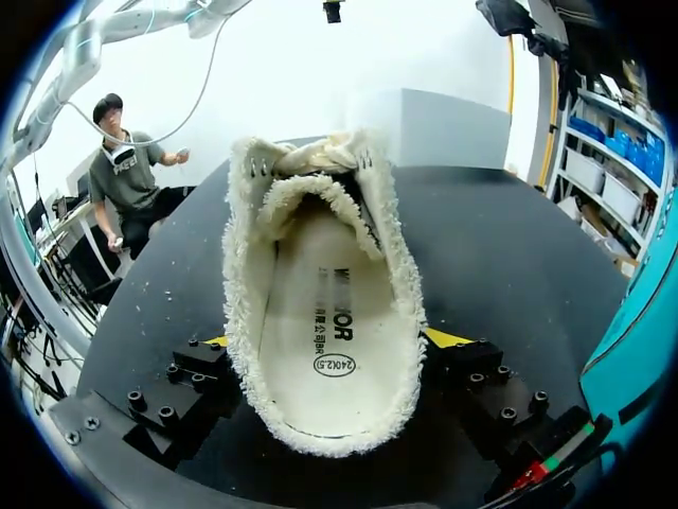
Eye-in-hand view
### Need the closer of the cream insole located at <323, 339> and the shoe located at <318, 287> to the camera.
The cream insole is closest.

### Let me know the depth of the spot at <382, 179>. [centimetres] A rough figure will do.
10 cm or so.

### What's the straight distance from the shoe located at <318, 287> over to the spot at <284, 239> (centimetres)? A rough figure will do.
The distance is about 4 cm.

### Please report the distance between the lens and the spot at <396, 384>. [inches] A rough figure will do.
Estimated at 3 in.

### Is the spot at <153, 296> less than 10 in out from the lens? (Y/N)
Y

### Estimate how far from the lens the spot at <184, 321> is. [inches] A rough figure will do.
Estimated at 5 in.

